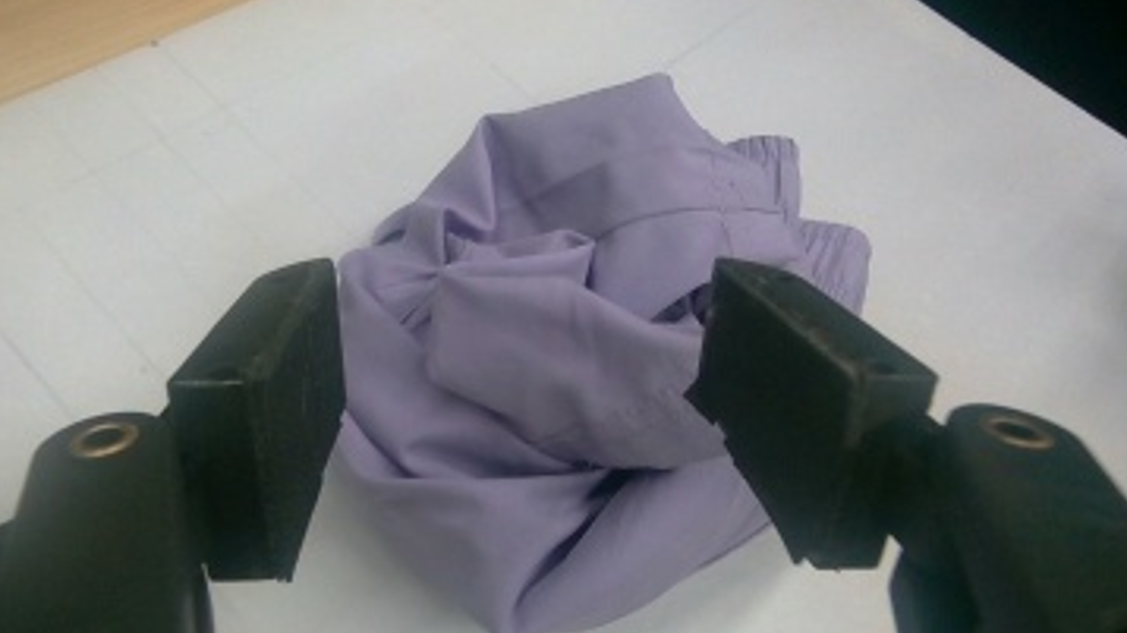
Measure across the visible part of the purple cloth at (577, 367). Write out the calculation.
Physical span ≈ 17.1 cm
Opposite edges: (397, 548), (795, 150)
Apparent span = √((795 - 397)² + (548 - 150)²) = 563 px
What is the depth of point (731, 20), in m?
0.388
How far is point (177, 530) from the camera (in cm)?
6.2
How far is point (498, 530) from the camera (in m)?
0.176
